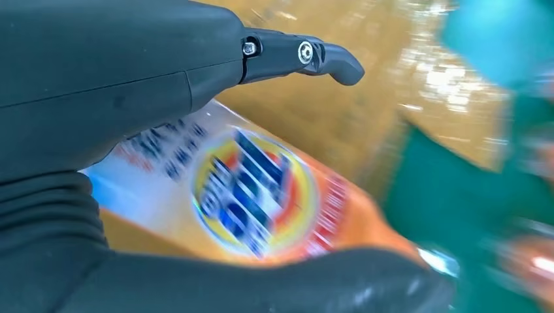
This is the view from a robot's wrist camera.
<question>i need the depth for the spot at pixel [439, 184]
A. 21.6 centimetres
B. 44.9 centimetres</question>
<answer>A. 21.6 centimetres</answer>
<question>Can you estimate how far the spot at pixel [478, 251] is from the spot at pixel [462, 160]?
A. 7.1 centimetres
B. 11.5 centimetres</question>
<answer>A. 7.1 centimetres</answer>
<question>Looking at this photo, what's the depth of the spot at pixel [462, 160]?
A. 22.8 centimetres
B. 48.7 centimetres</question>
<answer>A. 22.8 centimetres</answer>
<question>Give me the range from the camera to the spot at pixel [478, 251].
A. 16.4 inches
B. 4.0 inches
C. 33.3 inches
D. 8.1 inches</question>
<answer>D. 8.1 inches</answer>
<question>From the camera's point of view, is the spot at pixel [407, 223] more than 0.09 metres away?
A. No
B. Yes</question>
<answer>B. Yes</answer>
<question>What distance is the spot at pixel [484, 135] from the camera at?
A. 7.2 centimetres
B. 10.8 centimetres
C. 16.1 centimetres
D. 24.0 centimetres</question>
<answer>D. 24.0 centimetres</answer>
